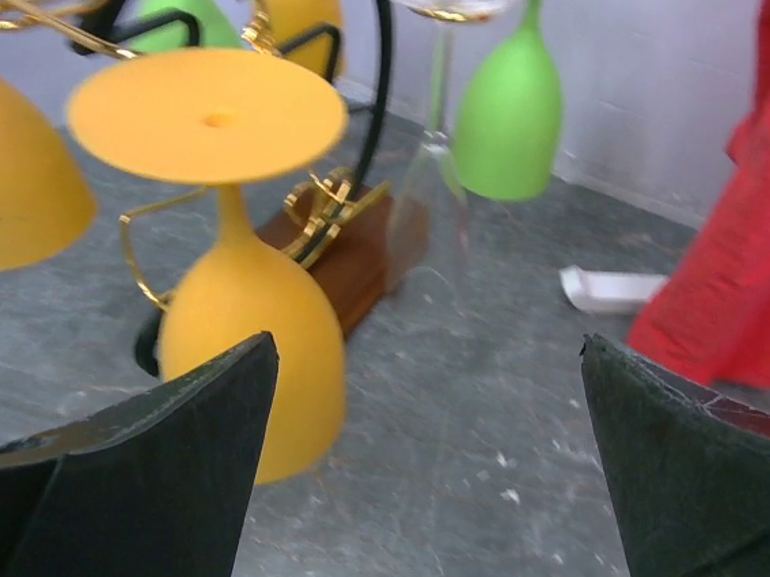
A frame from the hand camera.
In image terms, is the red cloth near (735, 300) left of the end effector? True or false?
false
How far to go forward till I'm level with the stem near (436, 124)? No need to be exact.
roughly 166 millimeters
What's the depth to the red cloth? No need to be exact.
roughly 317 millimeters
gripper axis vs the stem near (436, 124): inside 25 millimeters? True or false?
false
